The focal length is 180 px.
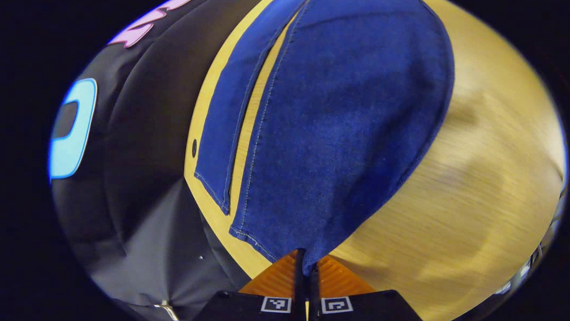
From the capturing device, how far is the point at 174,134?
0.484 meters

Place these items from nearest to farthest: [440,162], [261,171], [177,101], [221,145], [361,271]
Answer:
[440,162] → [361,271] → [261,171] → [221,145] → [177,101]

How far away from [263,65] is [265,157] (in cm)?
15.5

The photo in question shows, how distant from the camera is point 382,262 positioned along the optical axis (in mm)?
79

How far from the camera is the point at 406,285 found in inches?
2.41

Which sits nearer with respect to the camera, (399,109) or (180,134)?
(399,109)

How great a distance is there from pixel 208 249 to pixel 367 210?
563 millimetres

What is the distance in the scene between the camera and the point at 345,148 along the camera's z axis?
109mm

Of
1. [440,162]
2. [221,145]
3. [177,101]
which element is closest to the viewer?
[440,162]

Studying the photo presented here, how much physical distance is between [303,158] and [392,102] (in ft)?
0.268

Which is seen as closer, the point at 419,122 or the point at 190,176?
the point at 419,122

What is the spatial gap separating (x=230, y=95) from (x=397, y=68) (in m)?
0.255

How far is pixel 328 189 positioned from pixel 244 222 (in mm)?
138

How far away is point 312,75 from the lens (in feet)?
0.447

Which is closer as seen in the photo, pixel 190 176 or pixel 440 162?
pixel 440 162

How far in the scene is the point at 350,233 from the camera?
99 millimetres

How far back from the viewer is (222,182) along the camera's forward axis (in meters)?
0.267

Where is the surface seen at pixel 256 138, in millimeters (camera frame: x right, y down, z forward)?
(-32, -28, 189)

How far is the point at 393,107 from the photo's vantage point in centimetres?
8.4

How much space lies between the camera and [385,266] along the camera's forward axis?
7.7 cm

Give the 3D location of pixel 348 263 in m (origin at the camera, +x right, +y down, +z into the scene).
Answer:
(0.044, 0.084, 0.098)

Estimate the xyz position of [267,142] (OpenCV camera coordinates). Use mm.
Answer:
(-17, -21, 174)
